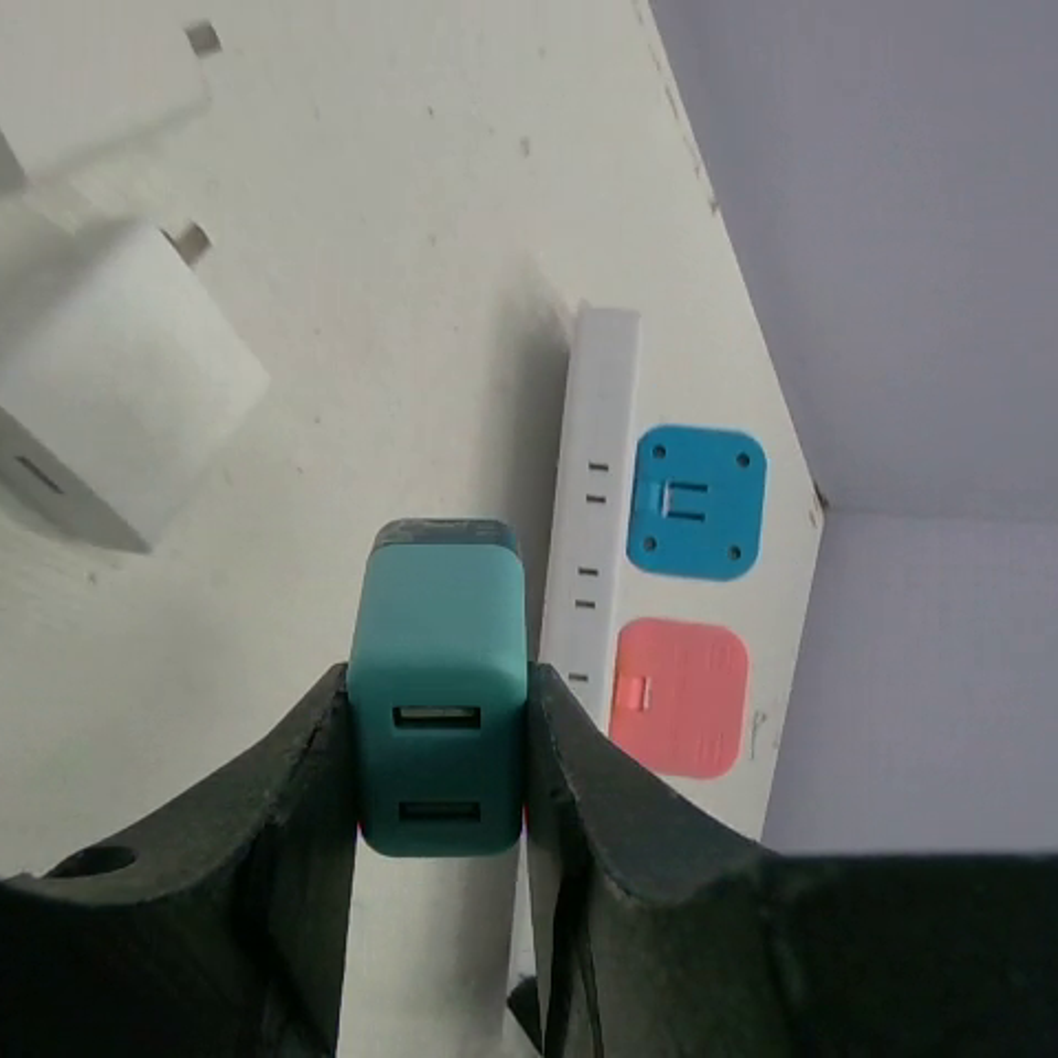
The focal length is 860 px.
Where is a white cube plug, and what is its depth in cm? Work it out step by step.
Location: (106, 384)
Edge pixels: (13, 490), (200, 282)
Span in the image = sqrt((200 - 13)^2 + (490 - 282)^2) = 280 px
Real span: about 6.4 cm
Depth = focal length * real span / span in the image = 860 * 6.4 / 280 = 19.7 cm
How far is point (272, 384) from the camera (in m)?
0.261
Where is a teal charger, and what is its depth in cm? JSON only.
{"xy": [439, 662], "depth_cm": 12.1}
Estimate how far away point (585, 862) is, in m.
0.074
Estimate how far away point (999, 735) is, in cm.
78.4
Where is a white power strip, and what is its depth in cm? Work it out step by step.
Location: (600, 397)
Edge pixels: (553, 512), (627, 519)
Span in the image = sqrt((627 - 553)^2 + (519 - 512)^2) = 74 px
Real span: about 2.9 cm
Depth = focal length * real span / span in the image = 860 * 2.9 / 74 = 33.7 cm
